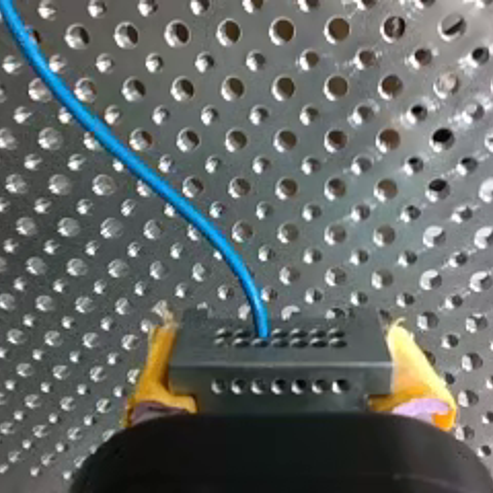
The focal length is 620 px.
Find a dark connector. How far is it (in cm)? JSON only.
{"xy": [280, 344], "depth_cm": 12.2}
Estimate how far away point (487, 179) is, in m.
0.248
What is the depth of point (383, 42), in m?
0.231
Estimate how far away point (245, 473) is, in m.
0.081
